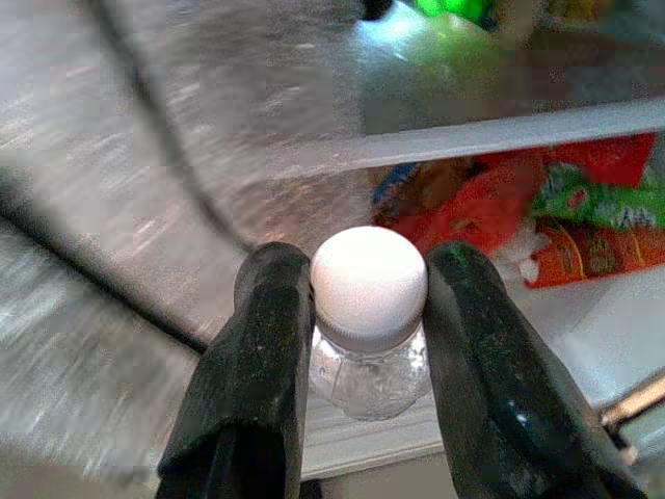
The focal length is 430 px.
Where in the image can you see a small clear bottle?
(369, 344)

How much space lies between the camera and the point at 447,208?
0.43 m

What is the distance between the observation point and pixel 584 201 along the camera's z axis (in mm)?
414

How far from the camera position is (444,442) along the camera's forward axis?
0.263 ft

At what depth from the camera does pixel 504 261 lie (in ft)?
1.45

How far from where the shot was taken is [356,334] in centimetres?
8.8

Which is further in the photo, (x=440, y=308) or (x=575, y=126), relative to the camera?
(x=575, y=126)

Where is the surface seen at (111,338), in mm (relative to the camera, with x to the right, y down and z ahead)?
(-99, 40, 186)

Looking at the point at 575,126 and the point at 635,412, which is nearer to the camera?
the point at 575,126

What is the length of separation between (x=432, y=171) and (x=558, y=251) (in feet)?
0.51

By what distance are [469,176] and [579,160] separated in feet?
0.34

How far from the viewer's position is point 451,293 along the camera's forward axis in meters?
0.08

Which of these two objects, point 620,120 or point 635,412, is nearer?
point 620,120

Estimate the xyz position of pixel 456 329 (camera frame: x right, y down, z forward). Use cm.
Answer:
(2.1, 1.4, 7.2)

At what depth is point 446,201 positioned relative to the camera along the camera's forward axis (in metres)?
0.43

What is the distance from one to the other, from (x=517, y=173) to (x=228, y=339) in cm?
41.2

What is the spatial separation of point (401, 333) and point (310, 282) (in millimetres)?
22

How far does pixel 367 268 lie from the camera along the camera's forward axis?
0.09 meters
